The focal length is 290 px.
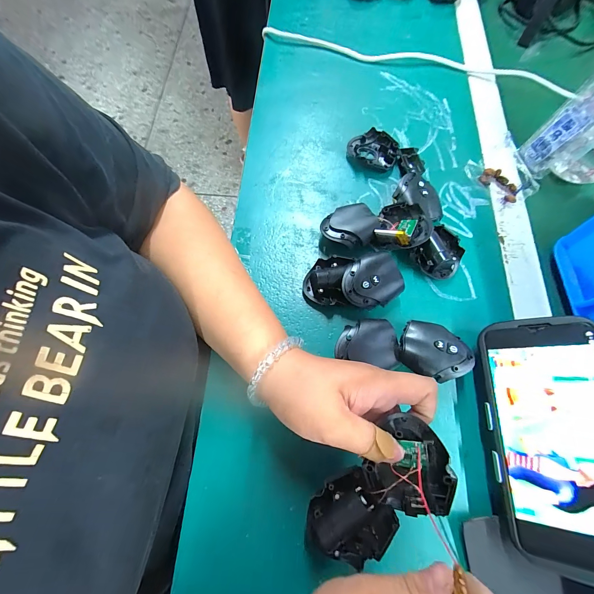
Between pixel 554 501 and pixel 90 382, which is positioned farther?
pixel 554 501

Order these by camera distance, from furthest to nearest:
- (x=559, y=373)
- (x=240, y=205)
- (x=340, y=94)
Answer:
(x=340, y=94) → (x=240, y=205) → (x=559, y=373)

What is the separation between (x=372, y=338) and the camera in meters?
0.264

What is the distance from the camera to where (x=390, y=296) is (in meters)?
0.281

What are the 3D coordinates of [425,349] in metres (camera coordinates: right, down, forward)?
(0.112, 0.046, 0.252)

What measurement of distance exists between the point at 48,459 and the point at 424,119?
497mm

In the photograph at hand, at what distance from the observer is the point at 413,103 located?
1.299 feet

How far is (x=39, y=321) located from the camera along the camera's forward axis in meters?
0.137

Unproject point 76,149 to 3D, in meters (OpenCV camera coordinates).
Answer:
(-0.128, -0.085, 0.167)

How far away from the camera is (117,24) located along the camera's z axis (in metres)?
1.653

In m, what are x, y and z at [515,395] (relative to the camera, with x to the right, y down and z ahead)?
(0.180, 0.081, 0.237)

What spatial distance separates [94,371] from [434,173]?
1.291 ft

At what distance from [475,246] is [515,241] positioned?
0.047 m

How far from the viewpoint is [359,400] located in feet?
0.620

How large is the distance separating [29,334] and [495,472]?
1.051ft

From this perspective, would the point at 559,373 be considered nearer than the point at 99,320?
No

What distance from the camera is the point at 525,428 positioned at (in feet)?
0.746

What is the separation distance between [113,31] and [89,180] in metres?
2.211

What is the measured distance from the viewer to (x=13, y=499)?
0.129m

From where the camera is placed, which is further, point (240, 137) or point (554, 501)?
point (240, 137)

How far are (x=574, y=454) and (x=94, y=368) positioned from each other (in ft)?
1.050

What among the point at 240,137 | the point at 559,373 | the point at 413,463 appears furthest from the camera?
the point at 240,137

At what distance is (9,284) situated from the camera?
0.438ft
